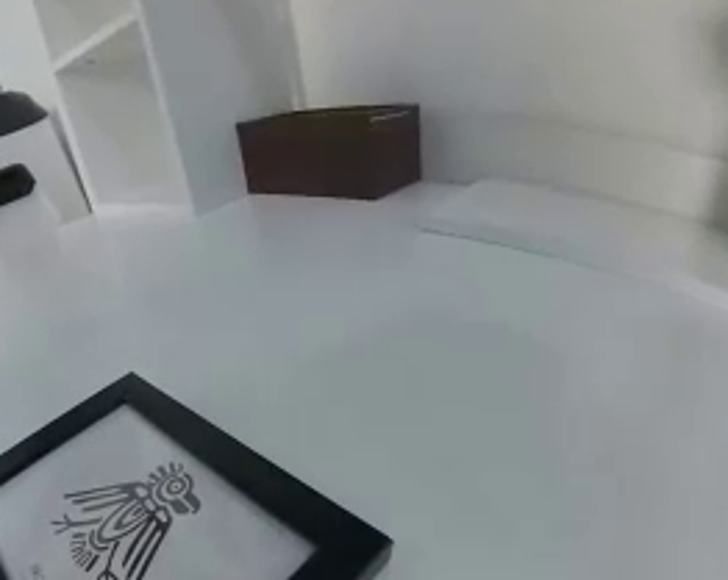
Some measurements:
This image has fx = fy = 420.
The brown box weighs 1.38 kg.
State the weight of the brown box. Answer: The brown box weighs 1.38 kg.
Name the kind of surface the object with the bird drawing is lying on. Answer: A white tabletop
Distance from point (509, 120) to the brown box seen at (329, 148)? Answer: 21.1cm.
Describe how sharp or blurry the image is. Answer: Soft and slightly blurry
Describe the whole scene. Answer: A white surface holds a dark brown box near the back and a black-framed item with a stylised bird drawing at the lower left. White shelving stands behind on the left, with some dark objects at the left edge, and a pale wall fills the background.
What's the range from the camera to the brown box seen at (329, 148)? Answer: 50.0cm.
